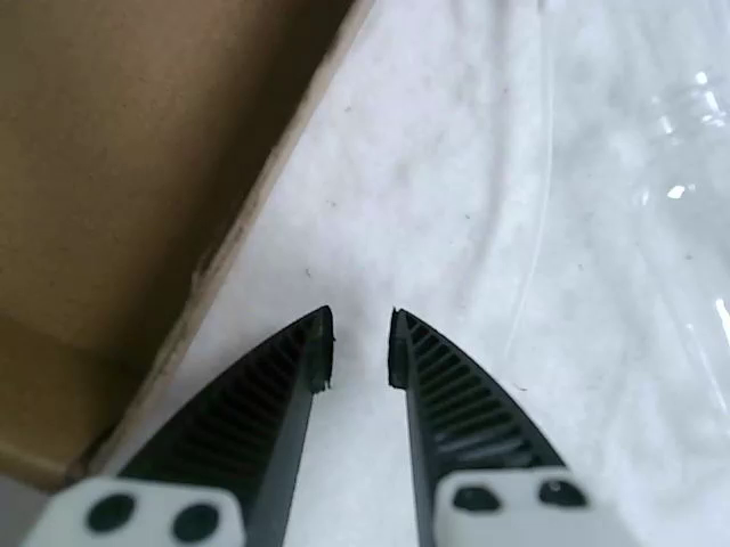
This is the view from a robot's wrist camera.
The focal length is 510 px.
- Would point (374, 34) be more than 70 millimeters from the camera in this shot?
- yes
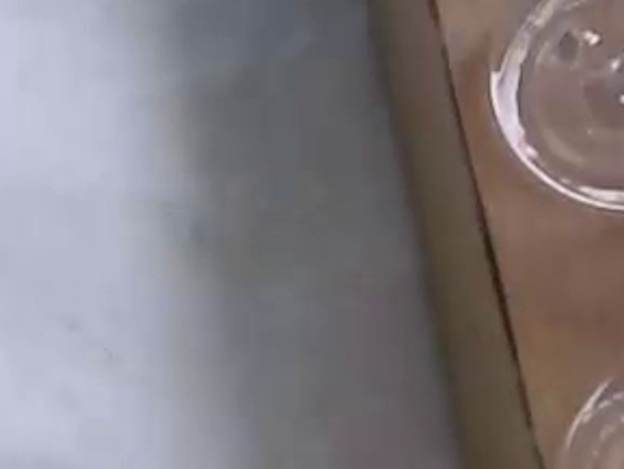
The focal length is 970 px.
- Would point (314, 152) be more than 90 millimeters from the camera in this shot?
- yes
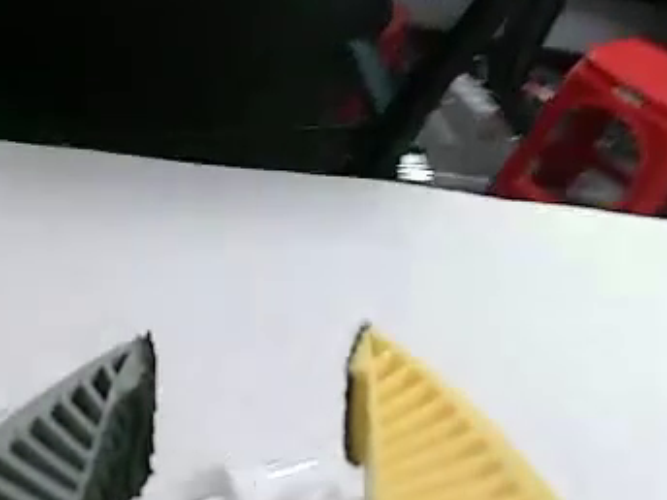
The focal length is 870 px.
- Would point (553, 121) be more than 2000 millimeters from the camera in this shot?
- no
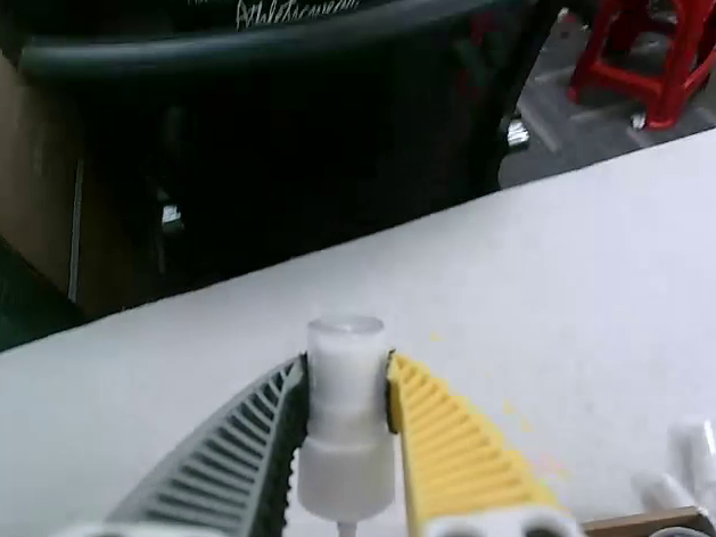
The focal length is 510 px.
- Would the red stool at (648, 52) be more than 3000 millimeters from the camera in this shot?
- no
